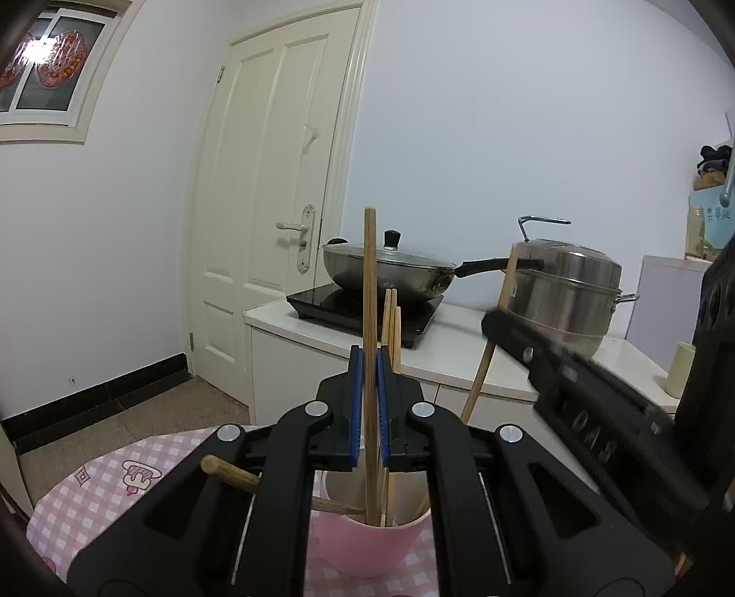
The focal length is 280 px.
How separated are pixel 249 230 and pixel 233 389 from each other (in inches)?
32.77

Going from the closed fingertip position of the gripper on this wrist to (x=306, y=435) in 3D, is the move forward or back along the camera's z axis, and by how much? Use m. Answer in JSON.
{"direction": "back", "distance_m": 0.062}

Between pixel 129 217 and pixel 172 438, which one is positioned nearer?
pixel 172 438

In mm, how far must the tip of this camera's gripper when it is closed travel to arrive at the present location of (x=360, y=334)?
398

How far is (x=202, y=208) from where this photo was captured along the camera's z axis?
47.81 inches

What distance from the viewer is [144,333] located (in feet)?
3.757

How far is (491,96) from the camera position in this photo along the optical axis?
2.393 feet

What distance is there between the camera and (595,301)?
428 millimetres

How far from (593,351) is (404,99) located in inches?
36.79

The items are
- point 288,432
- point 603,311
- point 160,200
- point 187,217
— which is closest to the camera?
point 288,432

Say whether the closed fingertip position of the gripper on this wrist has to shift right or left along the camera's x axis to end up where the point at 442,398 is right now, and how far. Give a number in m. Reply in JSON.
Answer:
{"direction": "right", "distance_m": 0.114}

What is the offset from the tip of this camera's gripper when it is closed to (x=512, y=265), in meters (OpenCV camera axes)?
(0.083, -0.045, 0.022)

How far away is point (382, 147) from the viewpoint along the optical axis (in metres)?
0.881

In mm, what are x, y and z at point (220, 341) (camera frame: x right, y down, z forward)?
(-759, 293, 1283)

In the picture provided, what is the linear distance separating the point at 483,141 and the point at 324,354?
0.776 m

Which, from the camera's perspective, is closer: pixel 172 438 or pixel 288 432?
pixel 288 432

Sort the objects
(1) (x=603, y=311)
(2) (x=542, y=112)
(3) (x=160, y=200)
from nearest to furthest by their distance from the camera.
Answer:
(1) (x=603, y=311), (2) (x=542, y=112), (3) (x=160, y=200)

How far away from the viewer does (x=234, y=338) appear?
124.0 centimetres

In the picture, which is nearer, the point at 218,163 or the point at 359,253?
the point at 359,253

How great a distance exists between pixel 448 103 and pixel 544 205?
0.455 metres

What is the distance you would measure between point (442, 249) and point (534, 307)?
40.8 cm

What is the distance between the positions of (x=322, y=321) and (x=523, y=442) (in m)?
0.525

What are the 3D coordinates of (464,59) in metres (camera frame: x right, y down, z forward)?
(0.332, -0.792, 0.729)

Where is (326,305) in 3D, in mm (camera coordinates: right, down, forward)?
(-84, 42, 540)

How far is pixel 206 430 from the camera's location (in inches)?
11.13

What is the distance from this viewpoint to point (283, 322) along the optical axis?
1.728 feet

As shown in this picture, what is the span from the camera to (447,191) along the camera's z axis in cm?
83.3
